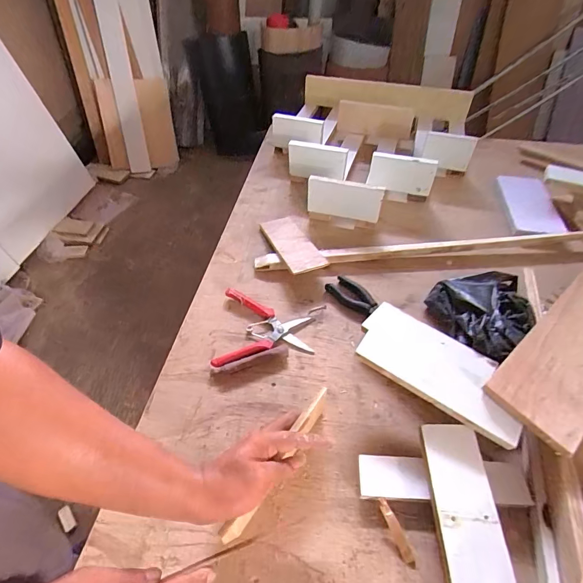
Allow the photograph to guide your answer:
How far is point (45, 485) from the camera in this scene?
31.3 cm

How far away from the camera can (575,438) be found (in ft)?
1.372

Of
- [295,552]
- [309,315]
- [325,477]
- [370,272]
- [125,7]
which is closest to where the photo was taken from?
[295,552]

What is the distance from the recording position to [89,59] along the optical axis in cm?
189.3

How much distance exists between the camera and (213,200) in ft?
6.393

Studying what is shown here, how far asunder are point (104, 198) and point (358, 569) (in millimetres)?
2027

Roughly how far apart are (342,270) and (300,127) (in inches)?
16.63

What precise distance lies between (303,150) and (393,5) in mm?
1550

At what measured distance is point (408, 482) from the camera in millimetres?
442

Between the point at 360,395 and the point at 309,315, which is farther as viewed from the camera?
the point at 309,315

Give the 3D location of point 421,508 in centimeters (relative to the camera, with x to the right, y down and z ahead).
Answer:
(15.5, 26.0, 43.9)

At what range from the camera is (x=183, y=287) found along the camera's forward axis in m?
1.609

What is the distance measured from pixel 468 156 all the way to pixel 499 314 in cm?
45.2

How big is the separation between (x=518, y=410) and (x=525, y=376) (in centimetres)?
5.3

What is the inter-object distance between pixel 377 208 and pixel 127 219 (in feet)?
4.937

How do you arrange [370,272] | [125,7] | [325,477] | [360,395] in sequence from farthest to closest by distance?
[125,7] → [370,272] → [360,395] → [325,477]

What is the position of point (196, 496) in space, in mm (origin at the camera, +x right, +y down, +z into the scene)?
(-92, 198, 355)

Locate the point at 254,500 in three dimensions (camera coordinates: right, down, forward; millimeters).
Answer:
(-37, 210, 369)

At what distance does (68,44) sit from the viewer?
1.869 metres

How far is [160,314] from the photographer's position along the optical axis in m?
1.495

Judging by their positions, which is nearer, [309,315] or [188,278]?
[309,315]

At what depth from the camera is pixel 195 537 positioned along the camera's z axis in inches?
16.78

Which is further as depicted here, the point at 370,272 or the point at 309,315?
the point at 370,272
